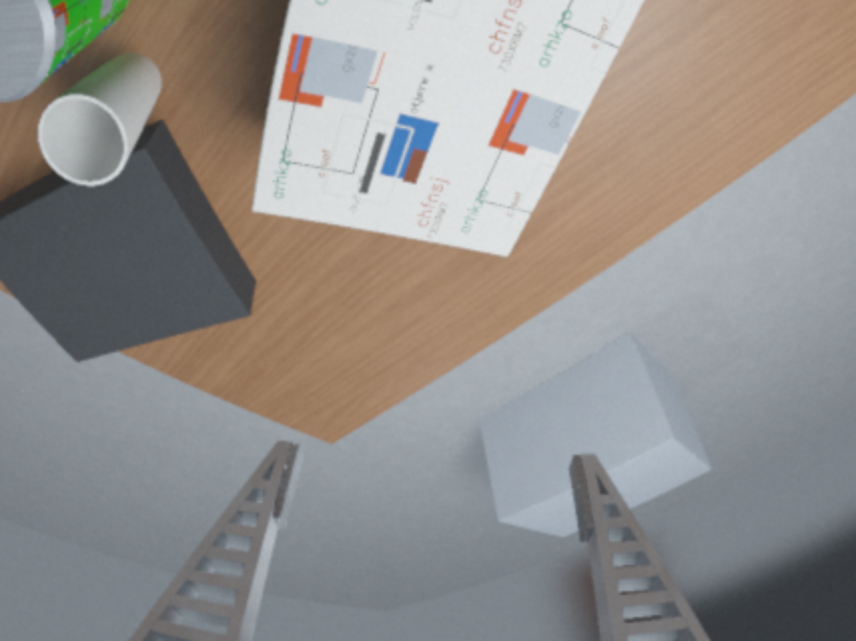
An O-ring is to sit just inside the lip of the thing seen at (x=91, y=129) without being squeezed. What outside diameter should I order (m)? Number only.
0.054

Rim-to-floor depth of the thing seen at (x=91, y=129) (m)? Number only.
0.081

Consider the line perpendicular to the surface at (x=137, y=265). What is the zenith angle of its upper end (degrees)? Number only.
0

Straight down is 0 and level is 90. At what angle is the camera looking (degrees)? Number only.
48

